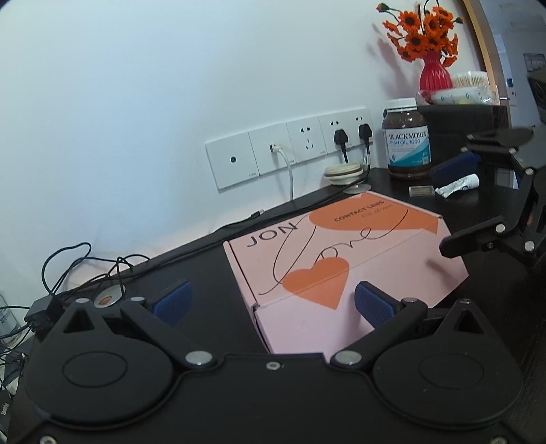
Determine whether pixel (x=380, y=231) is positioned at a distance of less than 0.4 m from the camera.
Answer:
Yes.
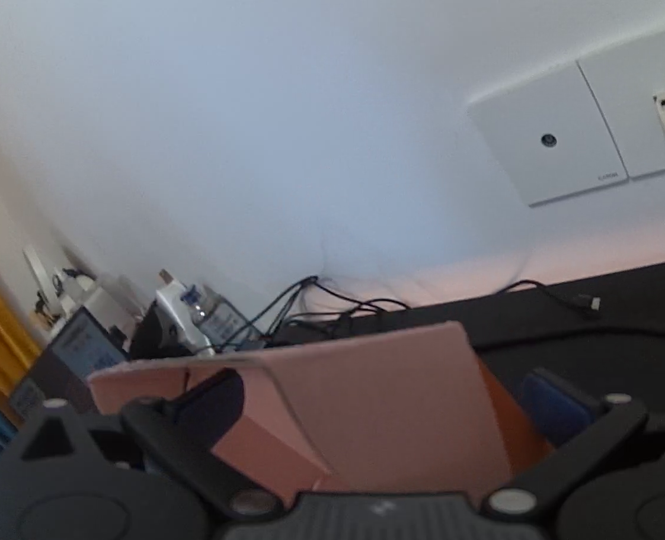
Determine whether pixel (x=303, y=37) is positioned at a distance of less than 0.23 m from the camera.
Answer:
No.
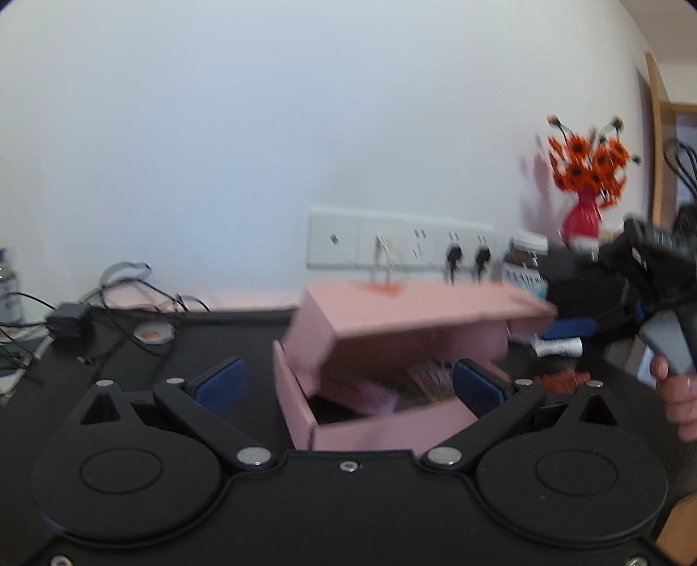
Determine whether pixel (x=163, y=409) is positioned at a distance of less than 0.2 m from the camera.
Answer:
Yes.
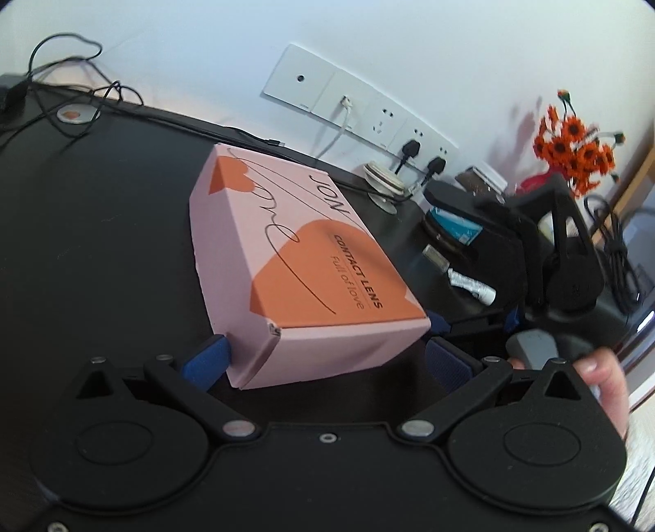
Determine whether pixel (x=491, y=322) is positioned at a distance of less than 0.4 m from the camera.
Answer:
Yes.
